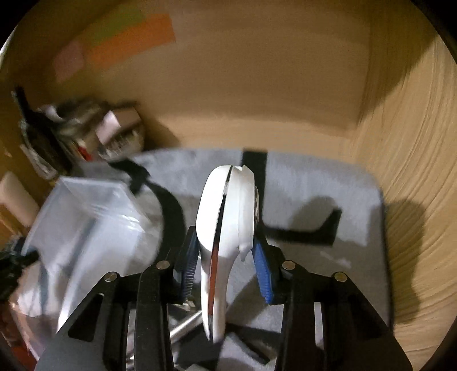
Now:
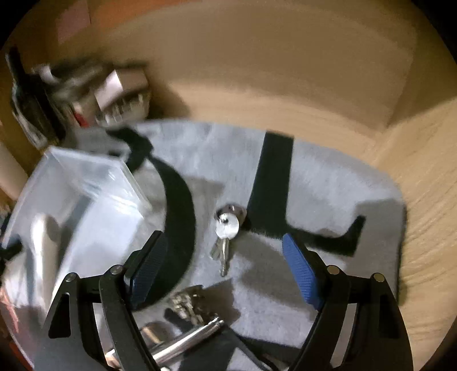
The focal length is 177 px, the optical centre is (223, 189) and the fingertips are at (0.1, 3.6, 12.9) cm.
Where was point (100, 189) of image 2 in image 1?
[105, 210]
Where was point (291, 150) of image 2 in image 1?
[265, 162]
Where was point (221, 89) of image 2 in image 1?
[202, 117]
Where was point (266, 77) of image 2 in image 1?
[240, 100]
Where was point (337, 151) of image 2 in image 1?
[307, 156]
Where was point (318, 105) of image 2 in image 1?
[289, 118]
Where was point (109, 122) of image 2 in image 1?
[111, 155]
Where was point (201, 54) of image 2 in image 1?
[182, 89]
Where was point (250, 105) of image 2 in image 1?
[228, 128]
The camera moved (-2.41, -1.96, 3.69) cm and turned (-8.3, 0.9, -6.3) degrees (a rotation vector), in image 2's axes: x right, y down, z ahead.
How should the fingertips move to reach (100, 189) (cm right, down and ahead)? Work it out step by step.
Same point in image 1: (105, 210)
Lens distortion: too large to triangulate
Depth by eye ≈ 19.0 cm
Right of the camera ≈ -16.2 cm
Down from the camera ≈ 0.0 cm
From the fingertips = (right, down, depth) - fingertips = (-16.2, 0.0, 19.0) - (0.1, 3.6, 12.9) = (-16.3, -3.6, 6.1) cm
Between the fingers? no
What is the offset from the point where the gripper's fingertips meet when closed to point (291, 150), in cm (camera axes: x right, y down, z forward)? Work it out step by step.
Same point in image 1: (265, 162)
Lens distortion: too large to triangulate
Depth by eye ≈ 22.0 cm
Right of the camera ≈ 9.1 cm
Down from the camera ≈ -5.2 cm
From the fingertips = (right, down, depth) - fingertips = (9.1, -5.2, 22.0) - (0.1, 3.6, 12.9) = (9.0, -8.8, 9.1) cm
Between the fingers? no
